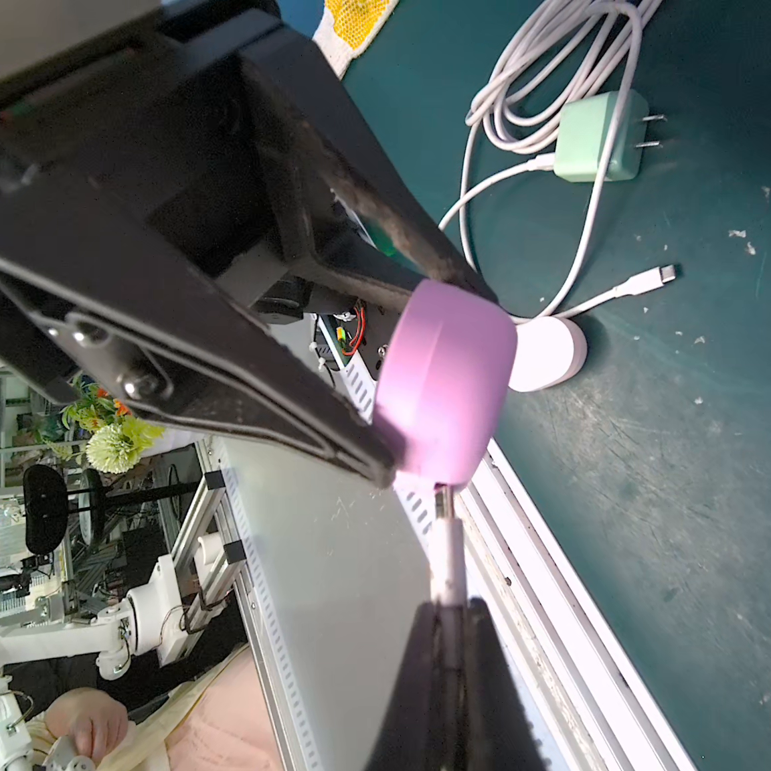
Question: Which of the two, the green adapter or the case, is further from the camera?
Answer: The green adapter.

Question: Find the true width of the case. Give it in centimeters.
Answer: 2.5 centimetres.

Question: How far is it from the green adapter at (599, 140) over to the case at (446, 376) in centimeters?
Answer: 23.3 centimetres.

